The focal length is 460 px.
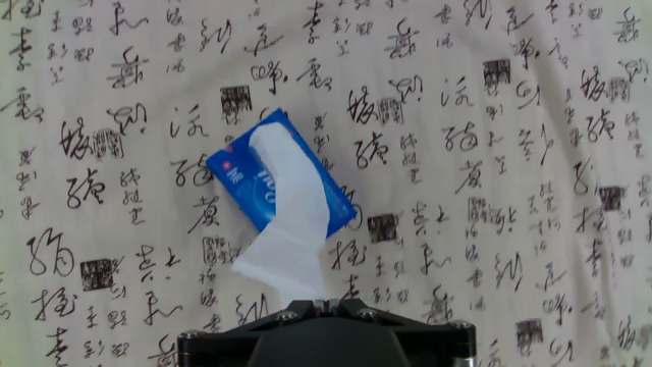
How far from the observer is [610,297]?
547 millimetres

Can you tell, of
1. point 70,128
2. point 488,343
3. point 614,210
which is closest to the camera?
point 70,128

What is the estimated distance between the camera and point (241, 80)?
0.50 metres

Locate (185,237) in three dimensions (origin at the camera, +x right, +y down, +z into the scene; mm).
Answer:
(-149, 49, 477)

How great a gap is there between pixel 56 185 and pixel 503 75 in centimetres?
50.5

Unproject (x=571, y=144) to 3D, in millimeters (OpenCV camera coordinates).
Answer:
(287, -55, 551)

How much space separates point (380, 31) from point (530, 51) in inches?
7.27

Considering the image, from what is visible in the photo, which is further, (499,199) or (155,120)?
(499,199)

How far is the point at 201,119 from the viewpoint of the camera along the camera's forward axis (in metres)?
0.49

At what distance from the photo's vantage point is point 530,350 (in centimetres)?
52.6

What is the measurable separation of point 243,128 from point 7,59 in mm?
243

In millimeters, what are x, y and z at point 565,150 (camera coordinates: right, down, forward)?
(282, -47, 552)

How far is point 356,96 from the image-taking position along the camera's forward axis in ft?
1.71

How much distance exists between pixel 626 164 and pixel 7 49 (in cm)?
70.5

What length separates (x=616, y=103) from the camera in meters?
0.57

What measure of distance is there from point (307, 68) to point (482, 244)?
281 millimetres

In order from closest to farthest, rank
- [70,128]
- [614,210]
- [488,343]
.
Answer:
1. [70,128]
2. [488,343]
3. [614,210]

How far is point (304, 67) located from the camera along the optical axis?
1.681 feet

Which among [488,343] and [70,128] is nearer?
[70,128]

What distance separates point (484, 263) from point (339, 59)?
28.4cm

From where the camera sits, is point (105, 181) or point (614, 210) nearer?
point (105, 181)

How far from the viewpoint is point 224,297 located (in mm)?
478

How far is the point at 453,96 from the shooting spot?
53.8 centimetres
